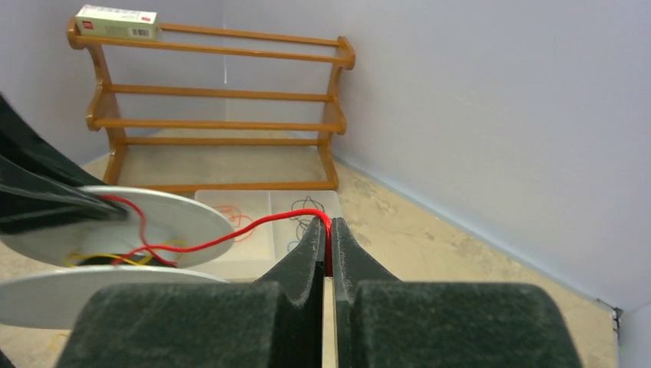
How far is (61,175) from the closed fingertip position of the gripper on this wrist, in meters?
0.211

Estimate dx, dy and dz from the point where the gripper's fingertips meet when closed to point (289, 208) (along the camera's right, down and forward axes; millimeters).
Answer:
(-90, 27, 571)

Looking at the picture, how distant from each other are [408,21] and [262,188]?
45.6cm

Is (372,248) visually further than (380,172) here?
No

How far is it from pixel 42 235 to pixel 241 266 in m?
0.369

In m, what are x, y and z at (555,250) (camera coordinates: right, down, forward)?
(0.494, 0.134, 0.729)

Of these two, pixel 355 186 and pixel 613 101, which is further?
pixel 355 186

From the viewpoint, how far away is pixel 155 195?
269 mm

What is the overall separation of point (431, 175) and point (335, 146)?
0.883 feet

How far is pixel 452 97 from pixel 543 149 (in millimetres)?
201

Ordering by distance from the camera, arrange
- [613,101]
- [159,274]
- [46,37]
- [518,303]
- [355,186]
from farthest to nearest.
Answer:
[355,186]
[46,37]
[613,101]
[159,274]
[518,303]

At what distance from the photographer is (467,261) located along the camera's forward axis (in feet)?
2.400

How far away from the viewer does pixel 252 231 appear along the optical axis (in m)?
0.686

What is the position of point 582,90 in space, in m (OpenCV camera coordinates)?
(0.422, -0.168, 0.555)

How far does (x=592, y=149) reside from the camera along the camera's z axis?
0.592m

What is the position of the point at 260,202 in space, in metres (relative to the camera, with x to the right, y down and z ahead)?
(-0.152, 0.027, 0.713)

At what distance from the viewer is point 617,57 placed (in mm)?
510

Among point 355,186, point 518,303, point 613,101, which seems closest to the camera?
point 518,303

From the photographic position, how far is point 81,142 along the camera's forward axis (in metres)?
0.748

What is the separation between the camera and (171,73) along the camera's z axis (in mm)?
859

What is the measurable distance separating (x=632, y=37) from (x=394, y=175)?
50.4 centimetres

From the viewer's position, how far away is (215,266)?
597 millimetres

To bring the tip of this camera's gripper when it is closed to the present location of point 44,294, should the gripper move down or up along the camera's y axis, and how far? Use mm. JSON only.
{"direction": "down", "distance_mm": 53}

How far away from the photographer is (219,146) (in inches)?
33.14

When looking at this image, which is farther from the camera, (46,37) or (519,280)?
(519,280)

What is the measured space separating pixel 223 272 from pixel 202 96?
0.394m

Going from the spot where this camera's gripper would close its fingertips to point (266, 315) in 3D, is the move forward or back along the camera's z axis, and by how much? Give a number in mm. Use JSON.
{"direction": "back", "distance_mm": 116}
